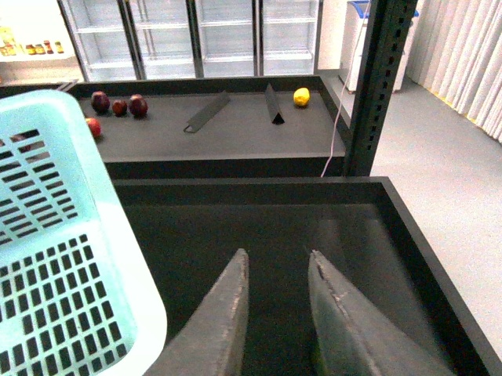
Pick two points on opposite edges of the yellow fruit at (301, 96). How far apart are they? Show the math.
Physical size ~ 8.3 cm
Edge pixels: (301, 88), (301, 107)
Apparent size = 107 - 88 = 19 px
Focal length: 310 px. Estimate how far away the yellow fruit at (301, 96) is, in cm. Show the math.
Depth = focal length * physical size / apparent size = 310 * 8.3 / 19 = 135.4 cm
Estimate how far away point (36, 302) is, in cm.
35.8
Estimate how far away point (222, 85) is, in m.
1.46
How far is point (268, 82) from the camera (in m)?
1.46
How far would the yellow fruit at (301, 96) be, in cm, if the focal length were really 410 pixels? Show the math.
Depth = focal length * physical size / apparent size = 410 * 8.3 / 19 = 179.1 cm
